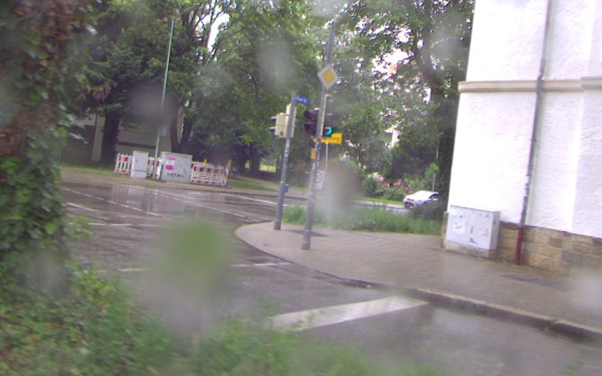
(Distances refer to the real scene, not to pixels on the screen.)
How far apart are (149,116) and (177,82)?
2872mm

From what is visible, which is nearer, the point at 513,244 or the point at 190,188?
the point at 513,244

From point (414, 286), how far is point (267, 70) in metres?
31.5

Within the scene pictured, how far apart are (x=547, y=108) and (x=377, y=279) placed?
19.3 feet

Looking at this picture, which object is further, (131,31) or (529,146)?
(131,31)

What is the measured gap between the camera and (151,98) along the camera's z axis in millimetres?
34628

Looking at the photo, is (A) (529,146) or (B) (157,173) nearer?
(A) (529,146)

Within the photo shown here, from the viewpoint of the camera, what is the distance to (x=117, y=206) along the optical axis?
103ft

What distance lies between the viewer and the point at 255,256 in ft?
36.7

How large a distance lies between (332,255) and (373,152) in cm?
5204

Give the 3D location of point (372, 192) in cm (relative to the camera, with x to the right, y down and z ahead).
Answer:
(619, 29, 5357)

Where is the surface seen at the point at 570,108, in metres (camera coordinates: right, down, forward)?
(5.62, -1.61, 12.81)

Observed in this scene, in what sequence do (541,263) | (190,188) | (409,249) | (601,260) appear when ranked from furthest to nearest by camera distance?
(190,188) → (409,249) → (541,263) → (601,260)

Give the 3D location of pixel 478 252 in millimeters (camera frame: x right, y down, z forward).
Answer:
(3916, 1367, 13659)

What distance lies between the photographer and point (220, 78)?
3347 cm

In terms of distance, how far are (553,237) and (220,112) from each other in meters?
24.3

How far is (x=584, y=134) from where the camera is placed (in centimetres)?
1230

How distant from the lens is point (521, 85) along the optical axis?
44.3 feet

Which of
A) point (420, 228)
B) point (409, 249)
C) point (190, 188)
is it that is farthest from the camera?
point (190, 188)

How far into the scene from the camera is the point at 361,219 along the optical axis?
18.1 m

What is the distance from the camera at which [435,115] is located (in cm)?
2330

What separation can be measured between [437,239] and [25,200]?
14799 mm

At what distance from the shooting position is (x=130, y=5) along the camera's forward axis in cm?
3122
